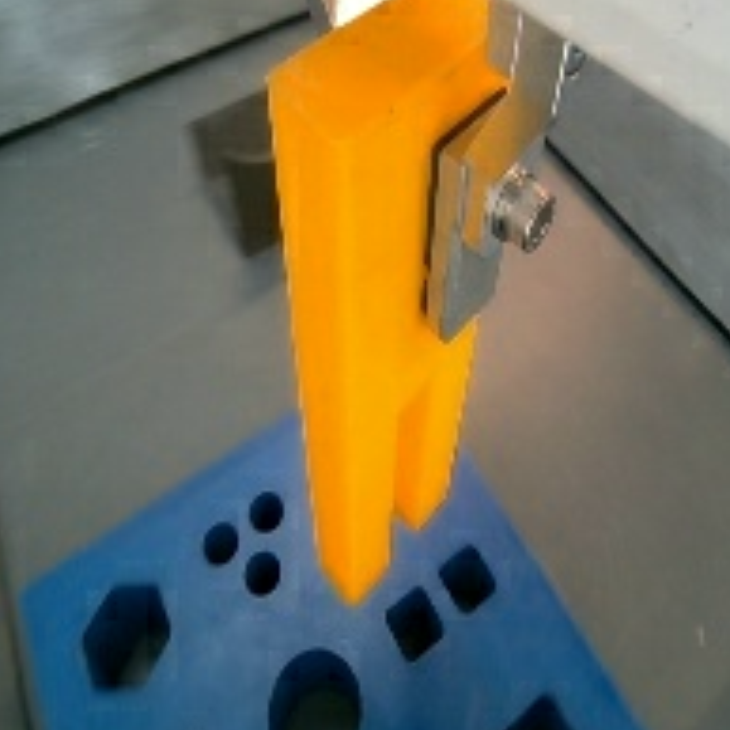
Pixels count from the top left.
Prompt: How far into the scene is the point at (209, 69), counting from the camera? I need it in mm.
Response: 615 mm

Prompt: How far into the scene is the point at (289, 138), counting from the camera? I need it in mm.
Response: 113 mm

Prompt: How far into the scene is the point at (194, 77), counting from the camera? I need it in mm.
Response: 609 mm

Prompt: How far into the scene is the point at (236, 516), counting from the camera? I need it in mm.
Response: 317 mm

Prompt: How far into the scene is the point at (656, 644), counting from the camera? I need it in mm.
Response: 327 mm

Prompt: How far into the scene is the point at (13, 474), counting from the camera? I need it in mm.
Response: 390 mm

